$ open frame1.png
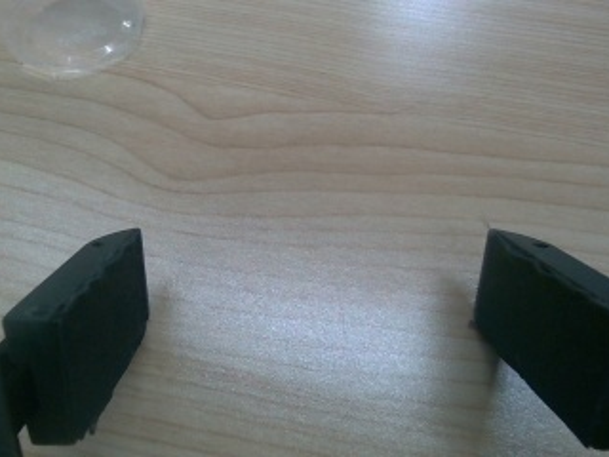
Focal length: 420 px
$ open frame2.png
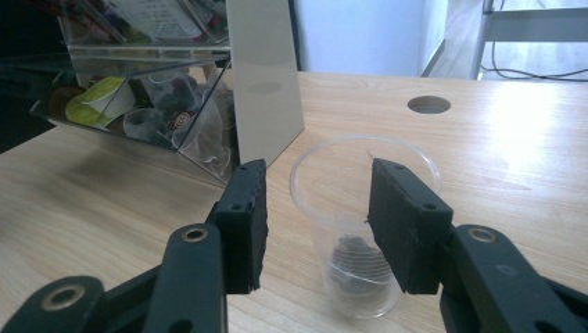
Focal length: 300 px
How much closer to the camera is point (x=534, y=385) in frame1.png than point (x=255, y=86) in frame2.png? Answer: 19.8 cm
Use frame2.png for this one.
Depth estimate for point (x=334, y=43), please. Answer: approximately 178.7 cm
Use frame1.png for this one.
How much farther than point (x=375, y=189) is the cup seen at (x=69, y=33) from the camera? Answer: approximately 2.5 cm
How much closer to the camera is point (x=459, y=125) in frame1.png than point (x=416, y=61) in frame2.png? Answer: 152.6 cm
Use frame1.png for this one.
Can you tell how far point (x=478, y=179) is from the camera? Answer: approximately 12.6 cm
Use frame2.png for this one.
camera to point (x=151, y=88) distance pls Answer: approximately 27.2 cm
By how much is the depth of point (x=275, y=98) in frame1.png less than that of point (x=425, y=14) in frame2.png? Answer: 142.4 cm
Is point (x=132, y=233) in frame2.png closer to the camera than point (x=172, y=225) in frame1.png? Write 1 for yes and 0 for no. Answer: 0
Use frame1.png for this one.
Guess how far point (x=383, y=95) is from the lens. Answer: approximately 14.1 cm
